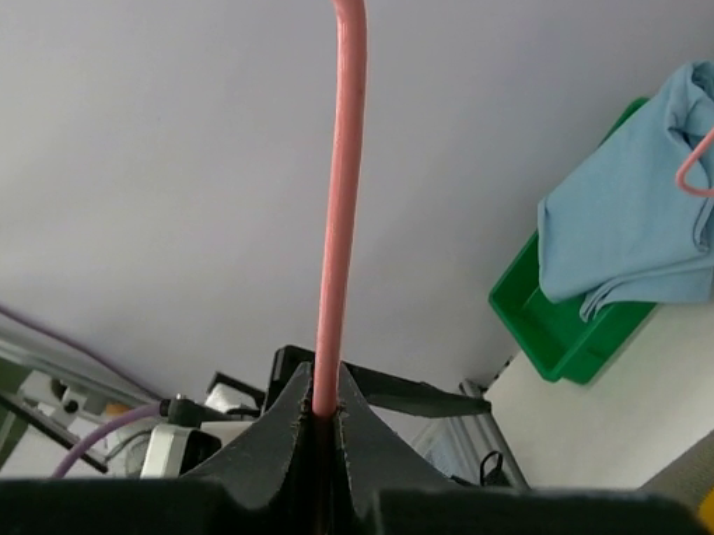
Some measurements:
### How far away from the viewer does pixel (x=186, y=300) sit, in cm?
Around 86.6 centimeters

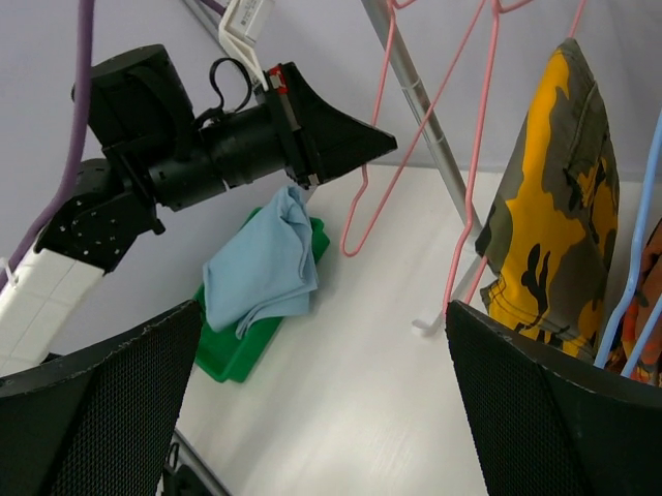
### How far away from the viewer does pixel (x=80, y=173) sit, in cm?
Around 31.5 centimeters

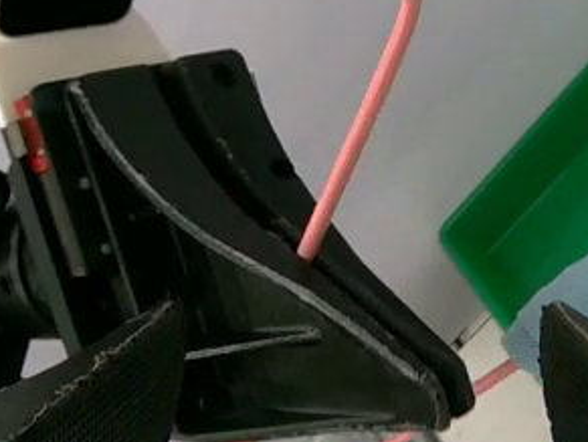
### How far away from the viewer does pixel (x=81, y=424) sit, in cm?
Around 9.8 centimeters

